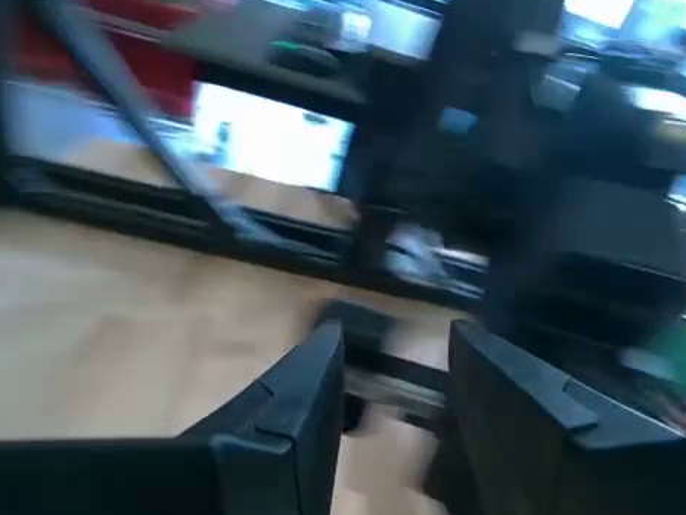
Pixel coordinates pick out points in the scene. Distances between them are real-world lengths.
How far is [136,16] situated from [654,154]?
2130mm

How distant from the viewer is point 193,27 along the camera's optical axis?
0.888m

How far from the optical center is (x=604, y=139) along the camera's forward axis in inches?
7.30

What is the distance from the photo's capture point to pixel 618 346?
167mm

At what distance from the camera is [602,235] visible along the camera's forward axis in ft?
0.504

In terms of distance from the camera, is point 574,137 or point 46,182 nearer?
point 574,137

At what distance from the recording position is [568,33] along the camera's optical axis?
0.256 m

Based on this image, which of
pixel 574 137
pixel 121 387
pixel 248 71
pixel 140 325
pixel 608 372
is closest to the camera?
pixel 608 372

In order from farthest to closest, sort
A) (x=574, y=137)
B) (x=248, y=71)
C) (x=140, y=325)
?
(x=248, y=71), (x=140, y=325), (x=574, y=137)

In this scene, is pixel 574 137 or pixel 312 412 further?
pixel 574 137

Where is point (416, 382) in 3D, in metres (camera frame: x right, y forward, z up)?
(0.027, 0.170, -0.045)

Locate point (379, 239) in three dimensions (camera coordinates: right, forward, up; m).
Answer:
(0.037, 0.475, 0.017)

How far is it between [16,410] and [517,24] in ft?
1.248

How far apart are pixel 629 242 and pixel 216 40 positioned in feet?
2.836

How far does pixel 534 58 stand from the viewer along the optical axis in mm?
257

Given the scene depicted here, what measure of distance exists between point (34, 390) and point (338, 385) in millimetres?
315

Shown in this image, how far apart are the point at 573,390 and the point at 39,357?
0.371 meters

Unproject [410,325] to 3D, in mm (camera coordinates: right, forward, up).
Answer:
(67, 470, -67)

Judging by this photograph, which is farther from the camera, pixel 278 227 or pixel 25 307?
pixel 278 227

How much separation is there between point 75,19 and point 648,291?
1.399 ft

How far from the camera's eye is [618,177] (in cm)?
18.5

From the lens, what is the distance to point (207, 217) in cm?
46.5

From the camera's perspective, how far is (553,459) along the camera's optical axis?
60 millimetres
